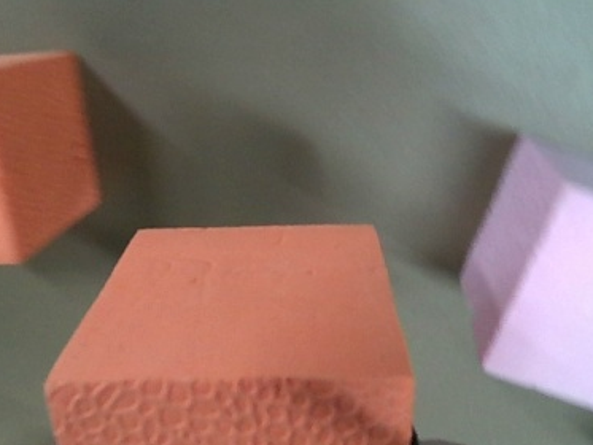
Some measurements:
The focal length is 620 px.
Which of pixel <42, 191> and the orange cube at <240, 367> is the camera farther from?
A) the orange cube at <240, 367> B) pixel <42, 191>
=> B)
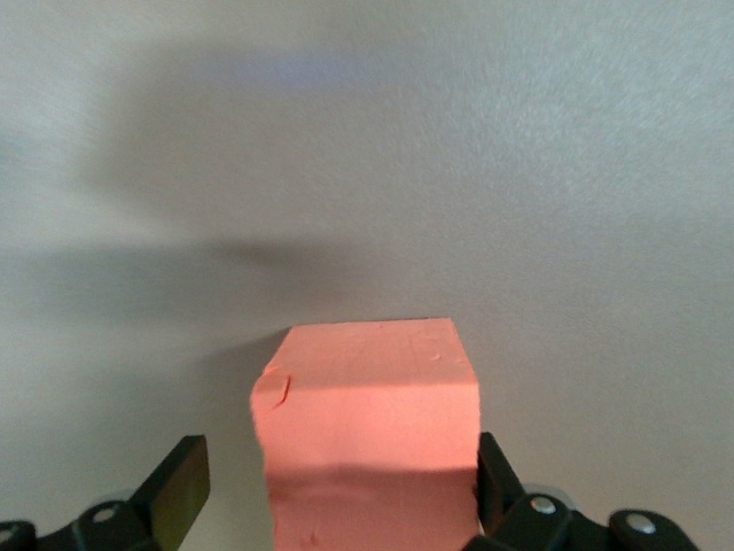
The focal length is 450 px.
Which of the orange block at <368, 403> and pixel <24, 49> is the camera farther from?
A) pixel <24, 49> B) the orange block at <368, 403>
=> A)
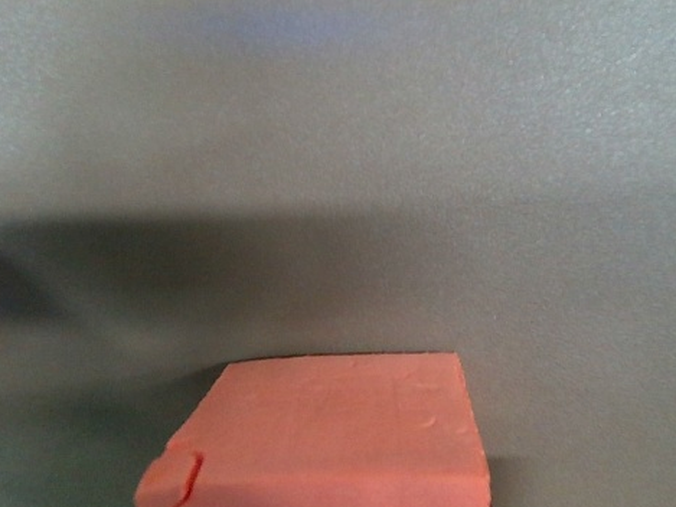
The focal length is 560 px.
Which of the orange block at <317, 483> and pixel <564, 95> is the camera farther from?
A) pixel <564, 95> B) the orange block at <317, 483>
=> A)
